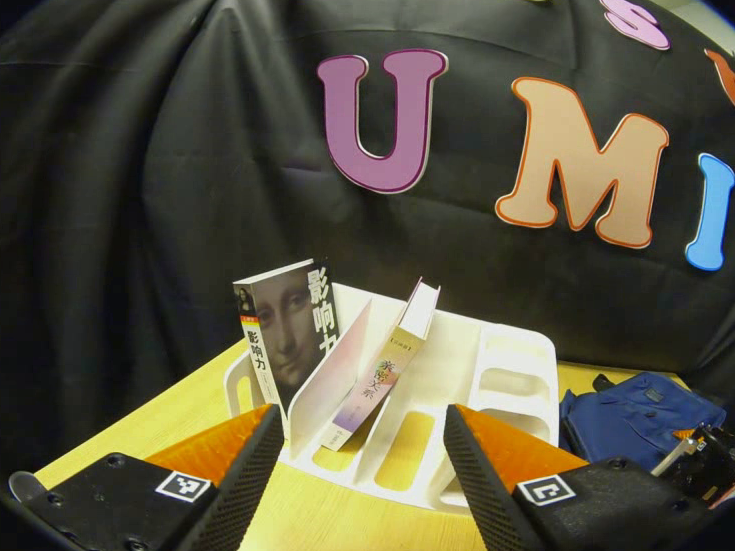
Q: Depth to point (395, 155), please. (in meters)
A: Approximately 0.542 m.
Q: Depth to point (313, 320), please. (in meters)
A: Approximately 0.405 m.
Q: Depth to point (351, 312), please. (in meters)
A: Approximately 0.473 m.
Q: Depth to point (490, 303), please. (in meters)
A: Approximately 0.613 m.
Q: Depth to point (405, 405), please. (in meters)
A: Approximately 0.470 m.
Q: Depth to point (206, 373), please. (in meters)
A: Approximately 0.501 m.
